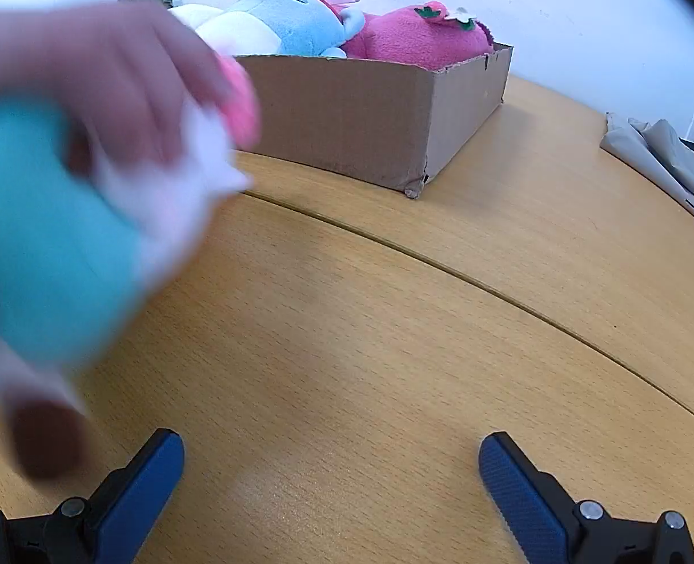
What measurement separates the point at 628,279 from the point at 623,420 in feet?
0.347

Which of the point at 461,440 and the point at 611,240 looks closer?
the point at 461,440

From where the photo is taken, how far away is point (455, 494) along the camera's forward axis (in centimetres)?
9.2

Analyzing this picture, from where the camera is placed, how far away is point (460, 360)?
128mm

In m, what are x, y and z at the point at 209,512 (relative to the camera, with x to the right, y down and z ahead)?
(-0.042, 0.069, 0.085)

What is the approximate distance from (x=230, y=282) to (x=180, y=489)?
0.298 ft

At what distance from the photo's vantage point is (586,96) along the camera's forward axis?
1.806ft

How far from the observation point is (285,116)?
0.664 ft

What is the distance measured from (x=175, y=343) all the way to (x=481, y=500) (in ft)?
0.419

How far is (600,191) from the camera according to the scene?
0.823 feet

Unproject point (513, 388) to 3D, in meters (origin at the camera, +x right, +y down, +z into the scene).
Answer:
(0.064, 0.038, 0.119)

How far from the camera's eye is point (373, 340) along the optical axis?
133mm

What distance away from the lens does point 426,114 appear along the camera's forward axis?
0.536ft

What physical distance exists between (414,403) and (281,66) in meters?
0.188

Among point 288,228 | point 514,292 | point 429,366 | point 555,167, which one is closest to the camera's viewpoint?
point 429,366

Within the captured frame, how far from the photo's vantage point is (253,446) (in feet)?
0.333

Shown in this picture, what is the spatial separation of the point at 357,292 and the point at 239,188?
0.110 metres

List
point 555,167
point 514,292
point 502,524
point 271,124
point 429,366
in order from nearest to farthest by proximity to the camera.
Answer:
point 502,524, point 429,366, point 514,292, point 271,124, point 555,167

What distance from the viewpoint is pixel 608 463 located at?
9.5 centimetres

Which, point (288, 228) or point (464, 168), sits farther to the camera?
point (464, 168)

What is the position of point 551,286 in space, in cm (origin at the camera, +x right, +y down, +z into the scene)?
(10.5, -0.1, 15.9)

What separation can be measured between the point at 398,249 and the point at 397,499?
11.3cm

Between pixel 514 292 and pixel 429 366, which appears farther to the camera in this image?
pixel 514 292
